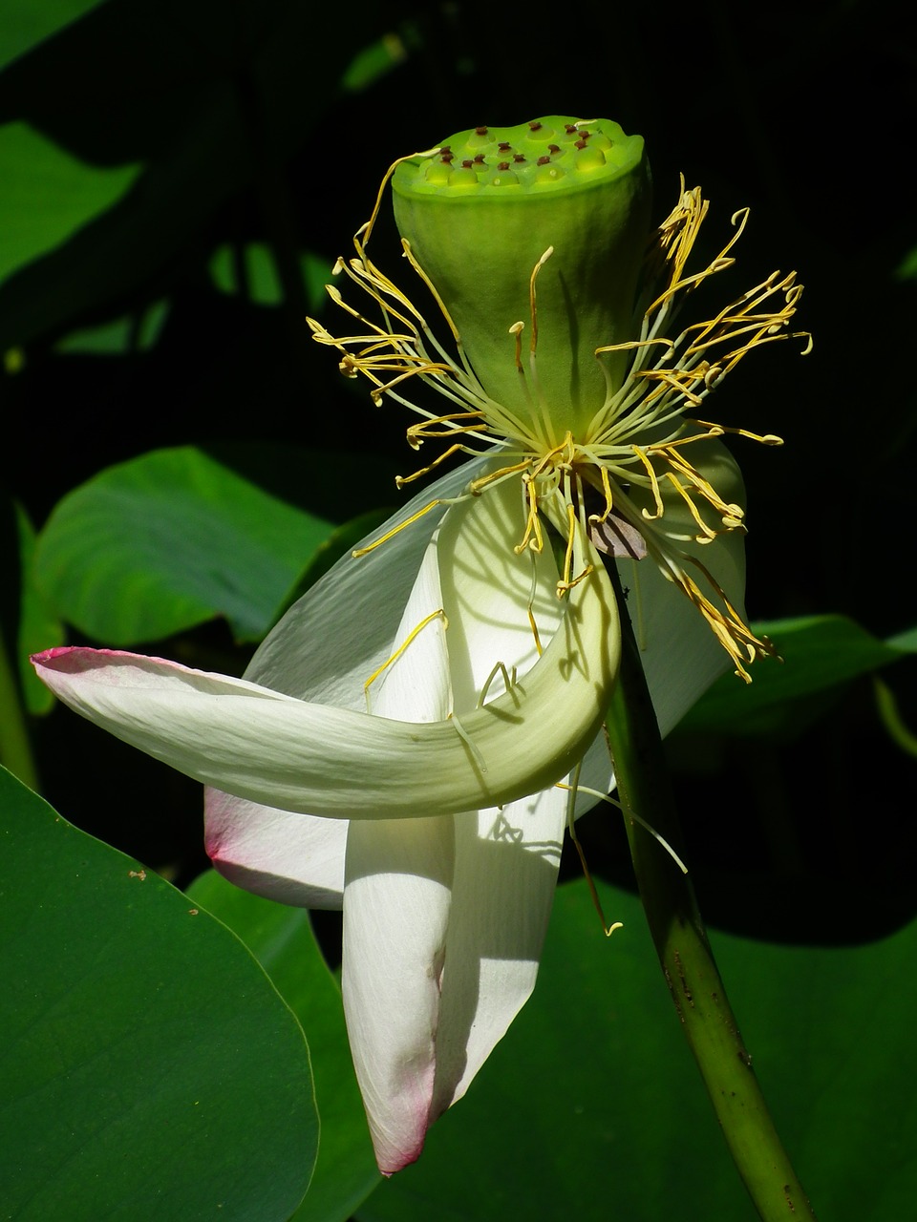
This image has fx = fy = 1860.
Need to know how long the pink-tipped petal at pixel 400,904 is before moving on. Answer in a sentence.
In the real world, the longest dimension of the pink-tipped petal at pixel 400,904 is about 9.7 cm.
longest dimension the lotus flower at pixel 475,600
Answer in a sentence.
The longest side of the lotus flower at pixel 475,600 is approximately 16.6 cm.
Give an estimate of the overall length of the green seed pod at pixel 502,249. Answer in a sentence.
The longest visible dimension of the green seed pod at pixel 502,249 is 4.7 cm.
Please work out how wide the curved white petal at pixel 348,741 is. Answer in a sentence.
Side to side, the width of the curved white petal at pixel 348,741 is about 4.8 cm.
